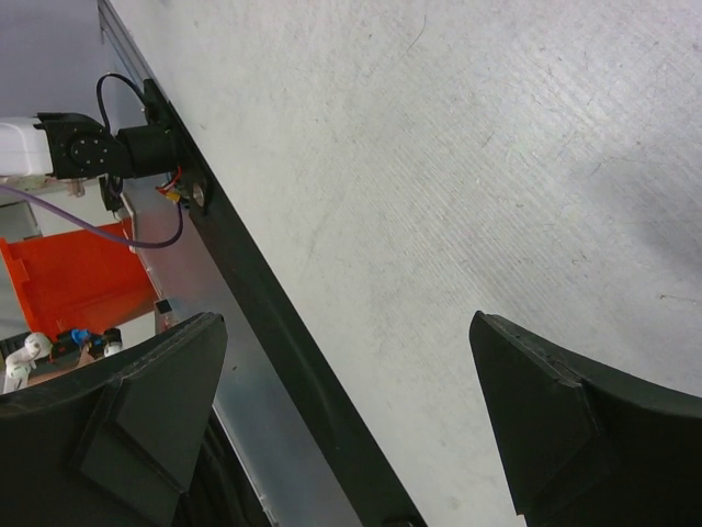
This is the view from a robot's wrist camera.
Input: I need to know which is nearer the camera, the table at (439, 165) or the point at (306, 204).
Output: The table at (439, 165)
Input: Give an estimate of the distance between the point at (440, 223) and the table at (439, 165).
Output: About 3.4 centimeters
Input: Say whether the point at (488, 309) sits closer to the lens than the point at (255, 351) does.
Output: Yes
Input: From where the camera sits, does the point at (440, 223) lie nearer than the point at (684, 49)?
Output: No
